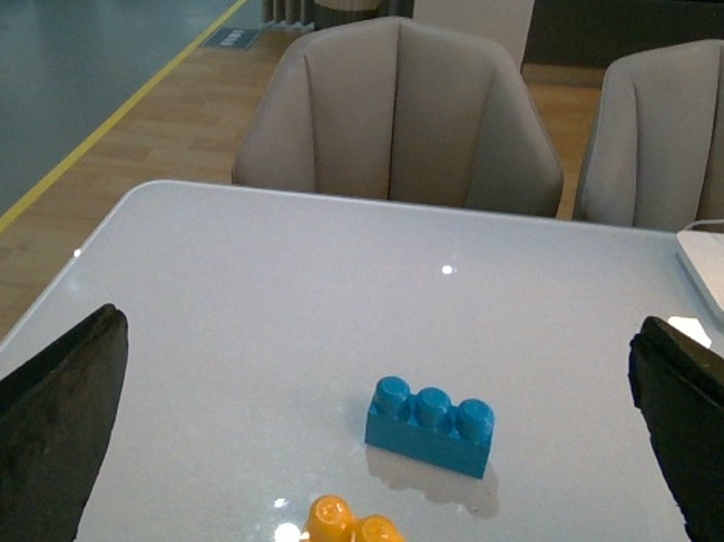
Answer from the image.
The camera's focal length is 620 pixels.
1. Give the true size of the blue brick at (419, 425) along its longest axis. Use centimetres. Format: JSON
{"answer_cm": 9.0}
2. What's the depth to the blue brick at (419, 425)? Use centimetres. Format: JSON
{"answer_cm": 45.6}
